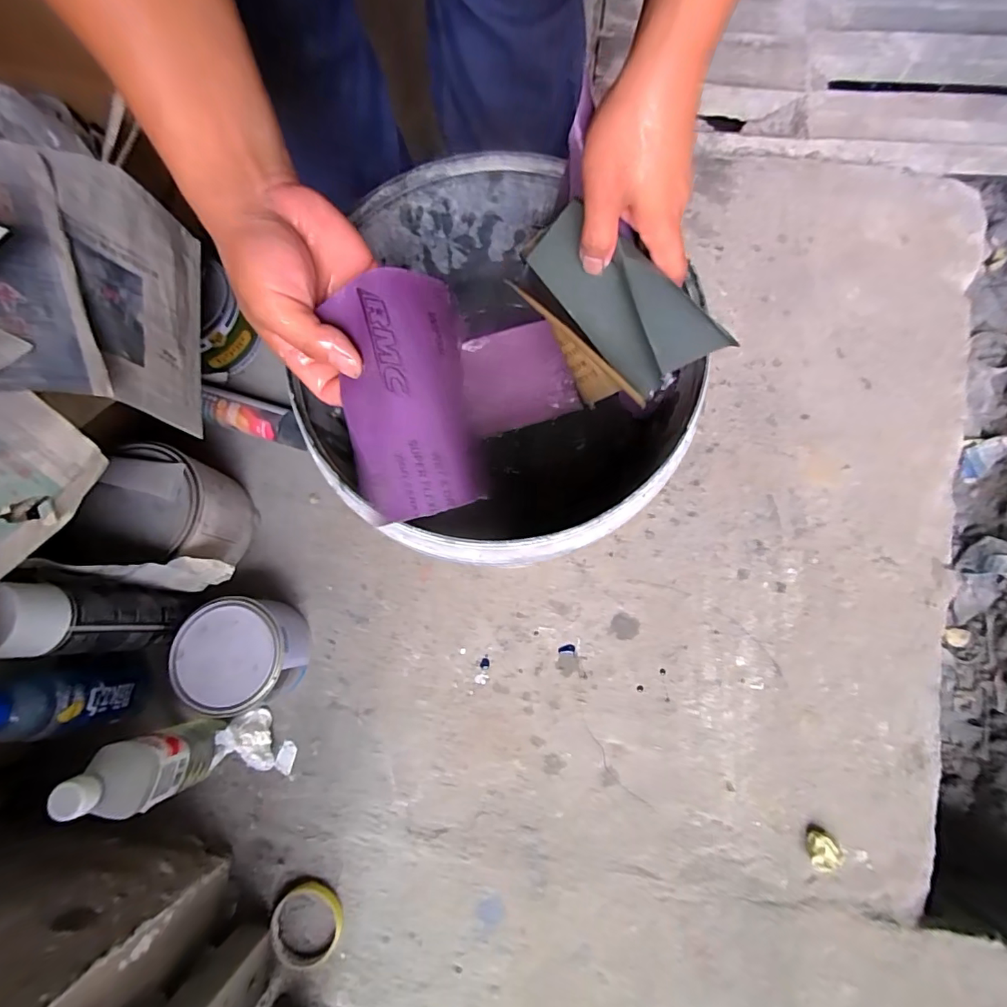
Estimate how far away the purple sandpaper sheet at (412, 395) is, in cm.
28.8
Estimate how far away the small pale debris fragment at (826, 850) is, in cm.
57.3
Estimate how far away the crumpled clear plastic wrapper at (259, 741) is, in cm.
60.0
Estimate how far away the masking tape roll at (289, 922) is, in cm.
57.7
